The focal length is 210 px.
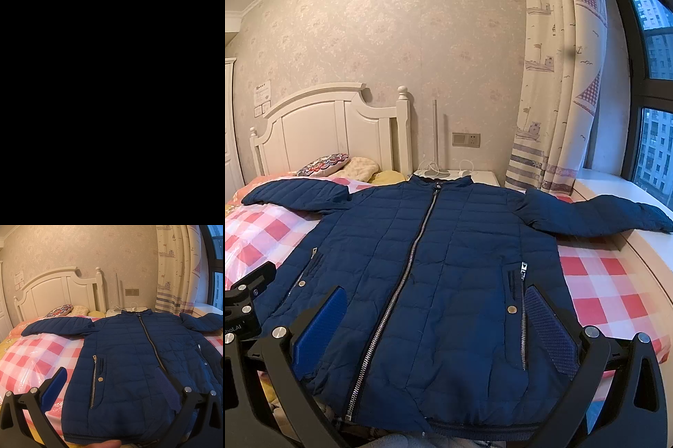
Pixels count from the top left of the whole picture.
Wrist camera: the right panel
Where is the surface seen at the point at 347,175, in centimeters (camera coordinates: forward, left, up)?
(106.5, 56.3, 27.3)

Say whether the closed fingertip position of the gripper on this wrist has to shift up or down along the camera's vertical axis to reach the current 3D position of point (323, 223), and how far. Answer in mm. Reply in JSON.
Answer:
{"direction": "up", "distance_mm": 41}

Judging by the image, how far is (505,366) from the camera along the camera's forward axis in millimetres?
187

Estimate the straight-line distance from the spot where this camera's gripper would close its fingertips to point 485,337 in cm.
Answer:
13.4

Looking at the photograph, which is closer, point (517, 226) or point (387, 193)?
point (517, 226)

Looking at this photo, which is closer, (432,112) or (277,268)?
(277,268)

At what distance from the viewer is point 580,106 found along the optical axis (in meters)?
0.49

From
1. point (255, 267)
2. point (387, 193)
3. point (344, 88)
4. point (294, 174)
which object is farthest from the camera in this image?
point (294, 174)

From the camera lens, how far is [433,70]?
3.467ft

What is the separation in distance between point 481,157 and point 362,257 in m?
1.16

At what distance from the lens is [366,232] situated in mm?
417

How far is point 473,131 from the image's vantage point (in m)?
1.25

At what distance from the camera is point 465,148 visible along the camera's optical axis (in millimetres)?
1303

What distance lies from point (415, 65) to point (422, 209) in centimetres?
109.8

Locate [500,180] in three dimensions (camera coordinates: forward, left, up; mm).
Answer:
(1387, -351, 291)

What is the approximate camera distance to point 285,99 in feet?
3.42

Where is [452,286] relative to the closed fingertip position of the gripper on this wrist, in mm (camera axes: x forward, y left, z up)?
(157, -12, -47)

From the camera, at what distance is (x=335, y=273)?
12.04 inches

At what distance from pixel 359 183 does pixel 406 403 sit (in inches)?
27.82

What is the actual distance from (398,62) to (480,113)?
2.055 feet

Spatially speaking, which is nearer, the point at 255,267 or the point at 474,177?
the point at 255,267

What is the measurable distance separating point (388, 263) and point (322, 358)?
0.615 ft

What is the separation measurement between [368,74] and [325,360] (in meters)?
1.50

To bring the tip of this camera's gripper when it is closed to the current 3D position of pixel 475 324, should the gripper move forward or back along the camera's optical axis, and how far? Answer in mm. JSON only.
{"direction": "forward", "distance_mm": 99}

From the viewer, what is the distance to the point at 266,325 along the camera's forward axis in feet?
0.64

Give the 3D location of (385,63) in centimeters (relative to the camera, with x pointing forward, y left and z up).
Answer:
(103.0, 39.0, 103.4)

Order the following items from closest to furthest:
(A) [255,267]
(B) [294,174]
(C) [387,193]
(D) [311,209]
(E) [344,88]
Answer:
(A) [255,267] < (D) [311,209] < (C) [387,193] < (E) [344,88] < (B) [294,174]
